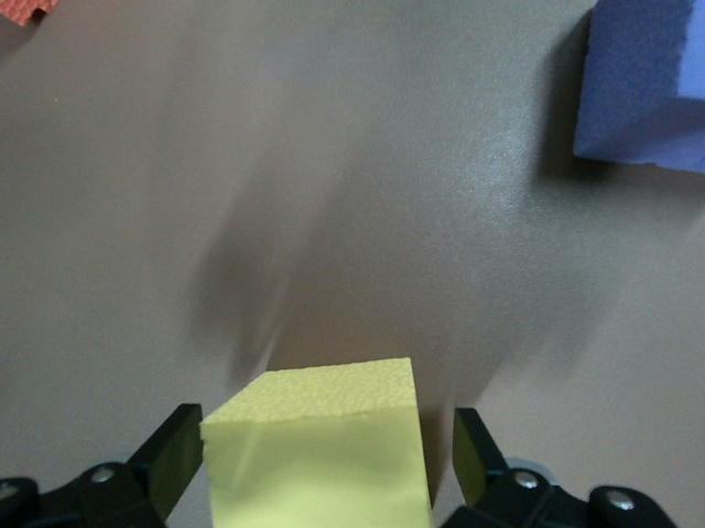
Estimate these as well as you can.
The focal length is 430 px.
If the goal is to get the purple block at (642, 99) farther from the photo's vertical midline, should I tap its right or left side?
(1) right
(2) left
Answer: (2)
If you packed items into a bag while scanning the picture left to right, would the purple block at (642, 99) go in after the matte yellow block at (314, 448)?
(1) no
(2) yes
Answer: (2)
